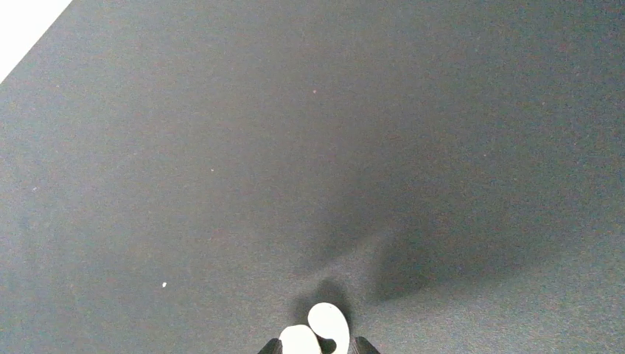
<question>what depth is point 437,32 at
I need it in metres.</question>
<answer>The depth is 0.125 m.</answer>
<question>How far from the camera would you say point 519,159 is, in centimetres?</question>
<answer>I'd estimate 11.0 cm.</answer>
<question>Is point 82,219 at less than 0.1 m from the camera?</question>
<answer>No.</answer>
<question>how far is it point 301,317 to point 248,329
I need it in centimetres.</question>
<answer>My estimate is 2.8 cm.</answer>
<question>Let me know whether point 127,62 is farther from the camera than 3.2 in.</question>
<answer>Yes.</answer>
